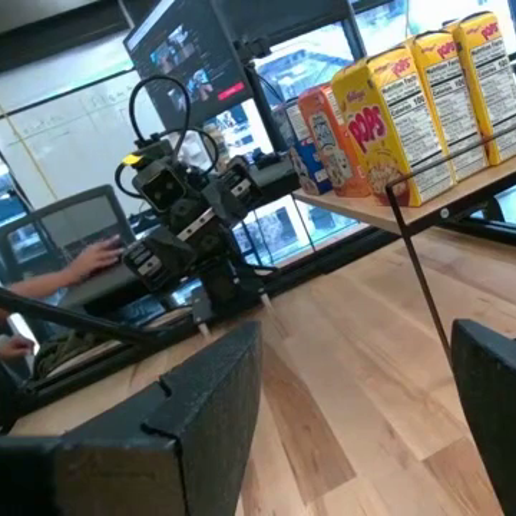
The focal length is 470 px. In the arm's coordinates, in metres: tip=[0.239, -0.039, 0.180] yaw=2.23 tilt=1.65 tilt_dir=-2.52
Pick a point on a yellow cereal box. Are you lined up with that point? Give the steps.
Yellow cereal box: at (377, 91)
Spot straight below the gripper: below the picture
Offset right in the picture ≈ 0.059 m
Offset up in the picture ≈ 0.279 m
Picture right, in the arm's axes = (cos(yaw), sin(yaw)) = (cos(2.23), sin(2.23)) = (-0.612, 0.790)
Picture up, in the arm's axes = (-sin(yaw), cos(yaw)) = (-0.790, -0.612)
Move = offset right × picture right + offset up × picture up = 0.059 × (-0.612, 0.790) + 0.279 × (-0.790, -0.612) = (-0.257, -0.124) m
Goal = tip + move = (0.239, -0.039) + (-0.257, -0.124) = (-0.018, -0.163) m
Distance to move = √((-0.257)² + (-0.124)²) = 0.285 m
Lined up (within 0.02 m)? 0.285 ≥ 0.02, so no
